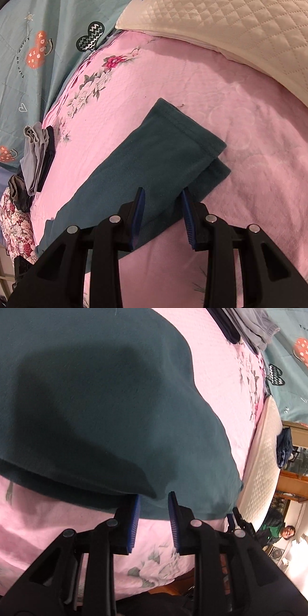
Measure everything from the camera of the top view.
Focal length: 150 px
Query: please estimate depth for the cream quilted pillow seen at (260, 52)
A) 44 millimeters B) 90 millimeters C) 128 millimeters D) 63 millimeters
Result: B)
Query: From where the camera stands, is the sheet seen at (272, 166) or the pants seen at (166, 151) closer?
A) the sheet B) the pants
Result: A)
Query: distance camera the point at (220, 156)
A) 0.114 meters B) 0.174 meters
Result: A)
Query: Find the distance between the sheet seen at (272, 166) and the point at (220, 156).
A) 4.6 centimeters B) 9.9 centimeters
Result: A)
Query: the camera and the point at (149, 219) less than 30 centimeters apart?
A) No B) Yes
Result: B)
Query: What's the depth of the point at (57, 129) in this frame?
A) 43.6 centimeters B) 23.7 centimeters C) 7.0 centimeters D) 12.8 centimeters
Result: A)
